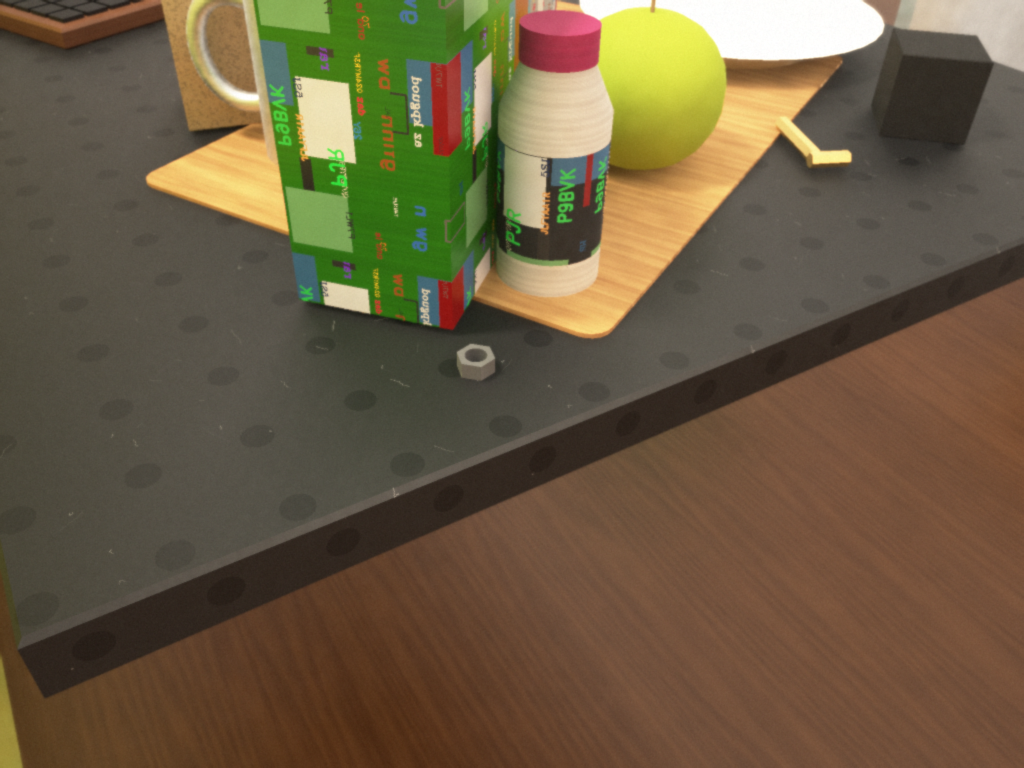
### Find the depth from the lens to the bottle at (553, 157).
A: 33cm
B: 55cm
A

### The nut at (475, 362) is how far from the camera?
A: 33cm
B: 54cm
A

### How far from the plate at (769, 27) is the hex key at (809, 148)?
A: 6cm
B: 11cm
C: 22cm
C

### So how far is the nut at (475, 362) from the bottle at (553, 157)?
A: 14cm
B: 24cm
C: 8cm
C

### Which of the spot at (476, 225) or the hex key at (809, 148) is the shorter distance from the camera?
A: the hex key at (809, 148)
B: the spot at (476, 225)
B

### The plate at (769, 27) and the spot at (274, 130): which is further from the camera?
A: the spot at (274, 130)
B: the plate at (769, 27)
B

